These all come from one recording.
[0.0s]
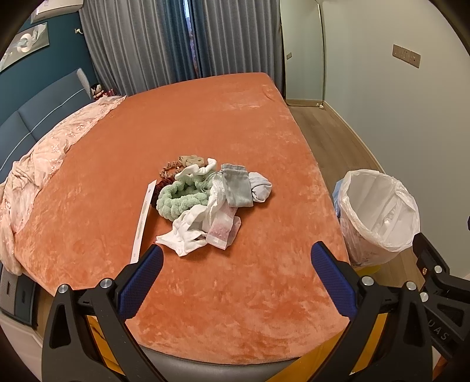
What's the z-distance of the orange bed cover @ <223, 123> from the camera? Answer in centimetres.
69.9 centimetres from the camera.
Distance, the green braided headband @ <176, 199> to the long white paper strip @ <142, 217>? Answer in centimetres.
Approximately 11.2 centimetres.
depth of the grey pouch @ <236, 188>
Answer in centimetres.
39.3 centimetres.
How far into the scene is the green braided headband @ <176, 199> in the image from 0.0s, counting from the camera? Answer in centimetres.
Approximately 37.0 centimetres.
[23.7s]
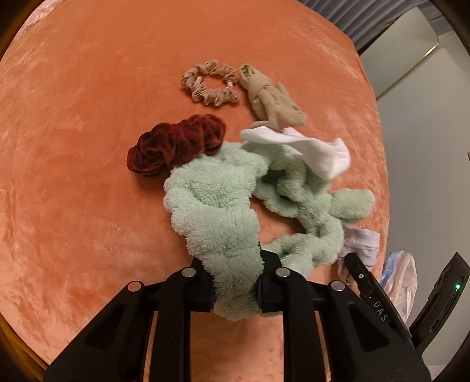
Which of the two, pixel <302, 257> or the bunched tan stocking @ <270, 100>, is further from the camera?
The more distant is the bunched tan stocking @ <270, 100>.
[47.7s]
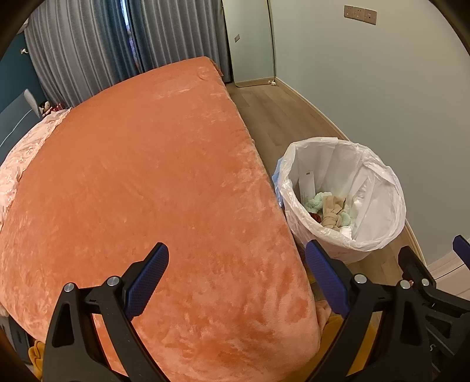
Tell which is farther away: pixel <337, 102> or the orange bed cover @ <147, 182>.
That's pixel <337, 102>.
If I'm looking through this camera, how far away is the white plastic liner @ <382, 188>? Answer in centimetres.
Maybe 28.6 centimetres.
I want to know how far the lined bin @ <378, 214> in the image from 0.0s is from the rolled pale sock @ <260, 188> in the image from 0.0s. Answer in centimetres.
41.4 centimetres or so.
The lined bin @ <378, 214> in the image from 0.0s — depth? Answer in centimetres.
Looks like 44.3 centimetres.
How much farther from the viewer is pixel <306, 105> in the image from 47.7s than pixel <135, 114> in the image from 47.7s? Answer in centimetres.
78.5 centimetres more distance.
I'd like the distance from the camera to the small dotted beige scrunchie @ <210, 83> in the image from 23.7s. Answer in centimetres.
19.7 centimetres or so.
